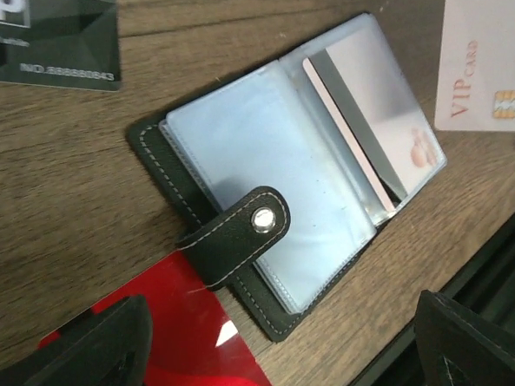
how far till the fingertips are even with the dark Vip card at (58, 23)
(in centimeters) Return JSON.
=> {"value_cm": 6.0}
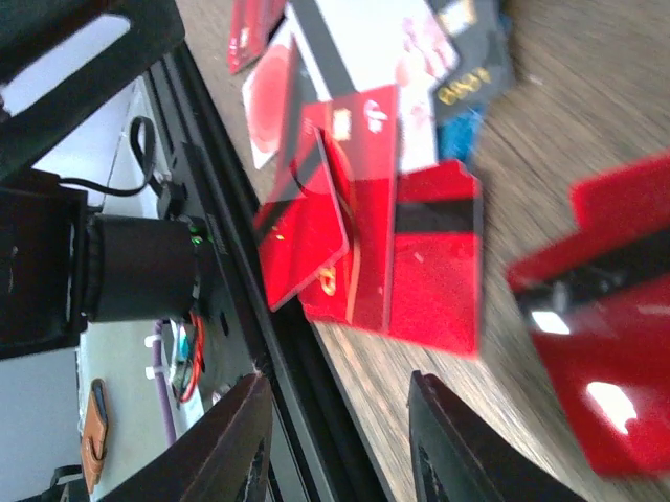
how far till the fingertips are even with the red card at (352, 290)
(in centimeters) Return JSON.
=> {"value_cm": 6.4}
